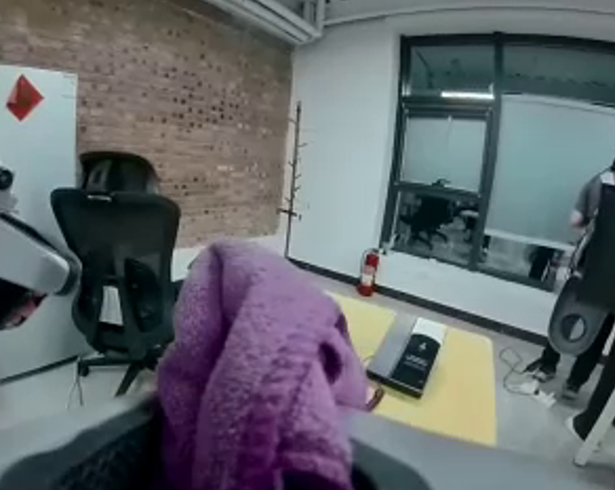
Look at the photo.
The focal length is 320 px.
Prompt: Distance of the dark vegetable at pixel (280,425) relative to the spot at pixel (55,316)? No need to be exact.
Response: Dark vegetable not visible

